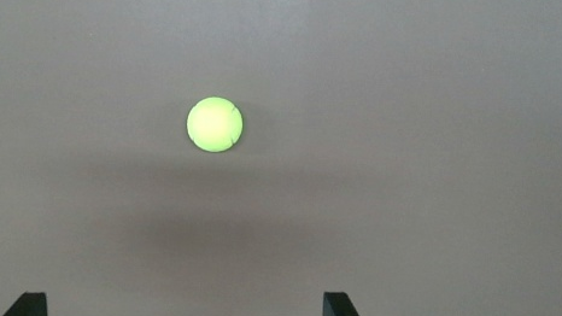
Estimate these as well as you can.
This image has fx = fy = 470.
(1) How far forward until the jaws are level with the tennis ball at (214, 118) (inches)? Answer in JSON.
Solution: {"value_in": 15.1}
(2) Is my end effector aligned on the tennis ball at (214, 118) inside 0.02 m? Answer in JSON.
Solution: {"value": false}
